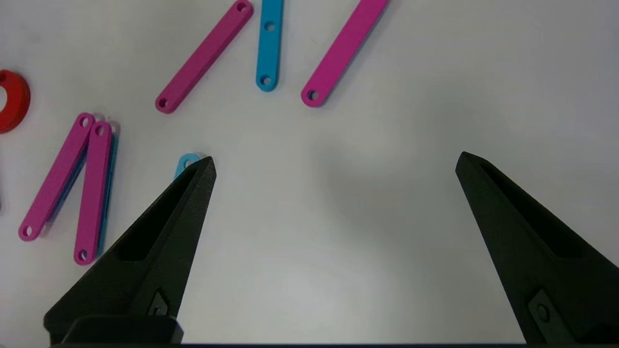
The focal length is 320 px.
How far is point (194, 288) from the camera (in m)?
0.261
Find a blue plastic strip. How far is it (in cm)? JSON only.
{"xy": [269, 45], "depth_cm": 27.2}
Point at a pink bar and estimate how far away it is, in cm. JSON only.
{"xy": [353, 34], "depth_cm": 25.5}
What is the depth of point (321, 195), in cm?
25.4
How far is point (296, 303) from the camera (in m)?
0.245
